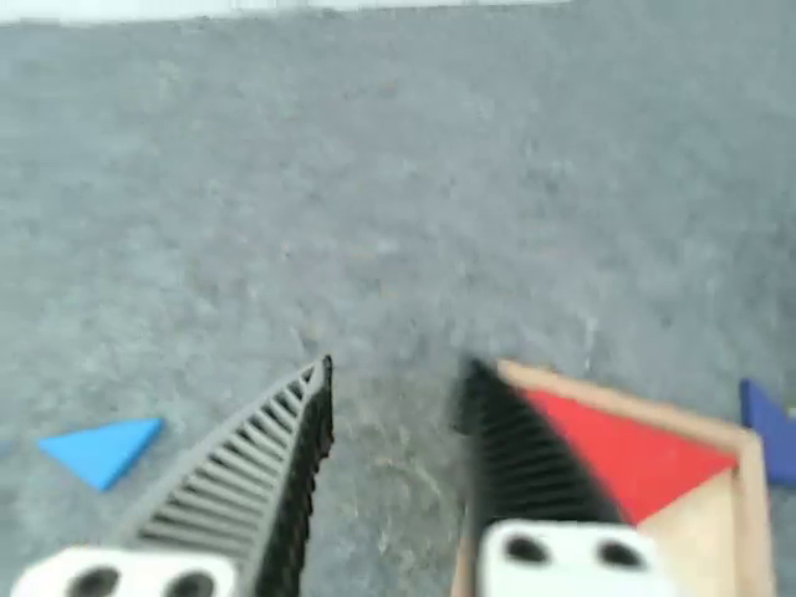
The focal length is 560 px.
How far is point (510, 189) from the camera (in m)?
0.245
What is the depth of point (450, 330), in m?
0.232
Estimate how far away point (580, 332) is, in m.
0.233
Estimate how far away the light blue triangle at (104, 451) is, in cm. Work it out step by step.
Actual span ≈ 2.3 cm
Opposite edges: (99, 426), (112, 484)
Span in pixels = √((112 - 99)² + (484 - 426)²) = 59 px
Distance from the camera = focal length · actual span / span in pixels = 560 · 2.3 / 59 = 21.8 cm
